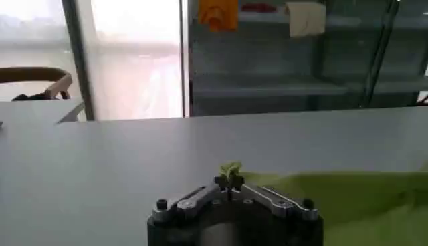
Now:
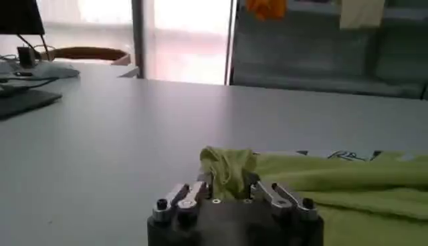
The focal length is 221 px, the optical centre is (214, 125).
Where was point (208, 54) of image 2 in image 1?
[161, 65]
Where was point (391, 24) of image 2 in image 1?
[331, 29]
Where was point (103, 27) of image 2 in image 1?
[32, 42]
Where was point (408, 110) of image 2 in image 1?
[369, 129]
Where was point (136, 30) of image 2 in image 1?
[74, 42]
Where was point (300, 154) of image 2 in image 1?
hidden
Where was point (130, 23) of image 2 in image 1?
[66, 35]
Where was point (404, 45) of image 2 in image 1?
[343, 47]
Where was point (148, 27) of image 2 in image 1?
[88, 38]
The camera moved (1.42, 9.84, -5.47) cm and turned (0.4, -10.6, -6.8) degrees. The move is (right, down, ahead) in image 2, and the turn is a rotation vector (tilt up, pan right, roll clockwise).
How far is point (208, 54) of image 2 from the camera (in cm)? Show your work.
Same point in image 1: (161, 65)
Lens distortion: small
Without the rotation = (161, 65) rotated by (-0.4, 10.6, 6.8) degrees = (210, 65)
Disparity in y = 65 - 54 = 11 px
Pixels from centre = 65 - 125 = -60 px
Depth = (focal length × move down - pixels from centre × move ahead) / disparity = (221 × 9.84 - (-60) × (-5.47)) / 11 = (2174.64 - 328.2) / 11 = 1846.44 / 11 = 167.9 cm
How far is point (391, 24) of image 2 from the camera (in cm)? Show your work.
Same point in image 1: (331, 29)
Lens distortion: small
Without the rotation = (331, 29) rotated by (-0.4, 10.6, 6.8) degrees = (402, 37)
Disparity in y = 37 - 24 = 13 px
Pixels from centre = 37 - 125 = -88 px
Depth = (focal length × move down - pixels from centre × move ahead) / disparity = (221 × 9.84 - (-88) × (-5.47)) / 13 = (2174.64 - 481.36) / 13 = 1693.28 / 13 = 130.3 cm
